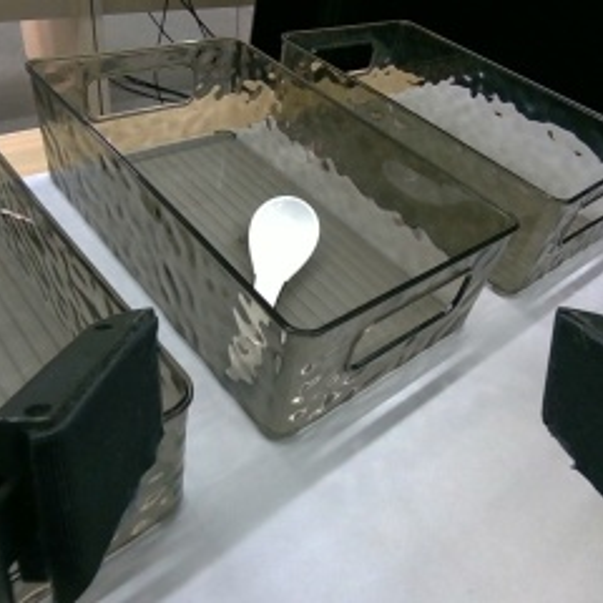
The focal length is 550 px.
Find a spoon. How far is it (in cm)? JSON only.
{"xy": [282, 227], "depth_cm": 33.6}
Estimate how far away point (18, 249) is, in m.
0.29
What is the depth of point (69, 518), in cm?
6.6
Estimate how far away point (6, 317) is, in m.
0.27
